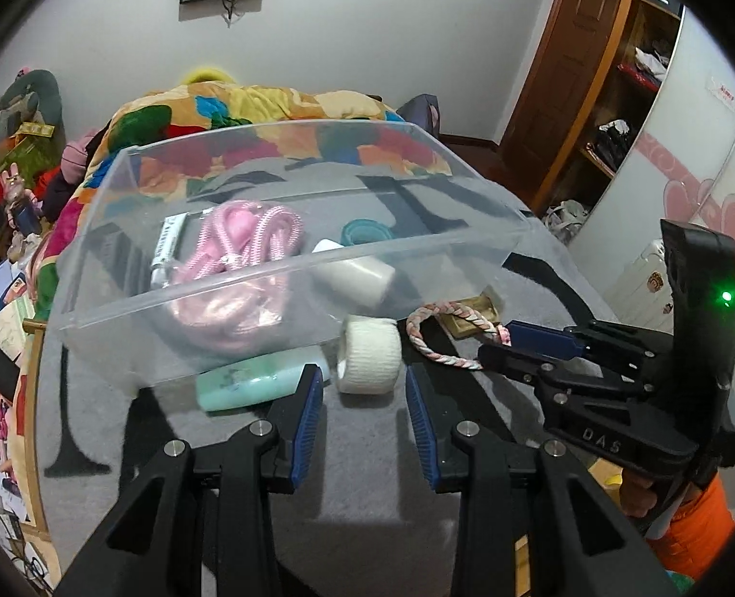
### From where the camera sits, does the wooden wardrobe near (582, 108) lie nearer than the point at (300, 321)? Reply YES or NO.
NO

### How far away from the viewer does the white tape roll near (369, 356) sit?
13.0 centimetres

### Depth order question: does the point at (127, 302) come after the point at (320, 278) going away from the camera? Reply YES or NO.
NO

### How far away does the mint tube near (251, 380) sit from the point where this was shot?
13.3 centimetres

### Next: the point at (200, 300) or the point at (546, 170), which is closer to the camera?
The point at (200, 300)

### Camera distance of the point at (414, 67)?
140.0 centimetres

